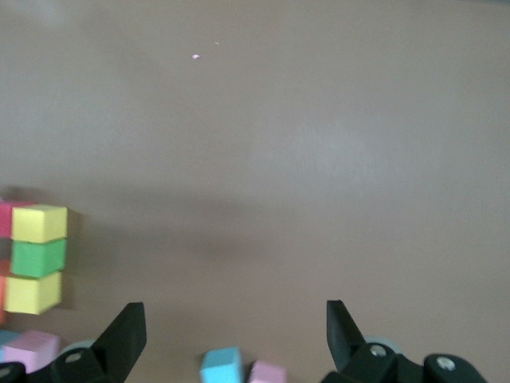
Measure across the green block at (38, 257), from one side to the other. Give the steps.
Real size ≈ 6.2 cm
Edge pixels: (38, 243), (38, 277)
Size in pixels = 277 - 243 = 34 px
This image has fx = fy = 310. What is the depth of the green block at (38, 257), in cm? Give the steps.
Distance from the camera = focal length * real size / size in pixels = 310 * 6.2 / 34 = 56.5 cm
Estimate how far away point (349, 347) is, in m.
0.114
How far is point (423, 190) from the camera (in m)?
0.551
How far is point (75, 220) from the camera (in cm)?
60.7
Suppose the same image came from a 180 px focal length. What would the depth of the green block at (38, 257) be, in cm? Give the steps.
Distance from the camera = focal length * real size / size in pixels = 180 * 6.2 / 34 = 32.8 cm
